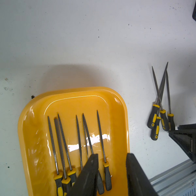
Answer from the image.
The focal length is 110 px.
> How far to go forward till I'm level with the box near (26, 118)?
~6.3 centimeters
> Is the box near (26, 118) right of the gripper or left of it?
left
